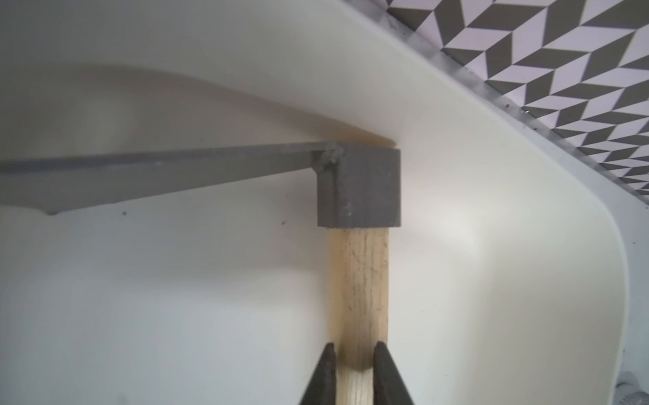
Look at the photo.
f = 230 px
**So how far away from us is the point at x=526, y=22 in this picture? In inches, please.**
5.9 inches.

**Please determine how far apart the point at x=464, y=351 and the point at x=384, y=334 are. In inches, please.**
3.8 inches.

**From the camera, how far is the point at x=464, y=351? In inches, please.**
5.9 inches.

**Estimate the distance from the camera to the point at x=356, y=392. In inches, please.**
3.4 inches.

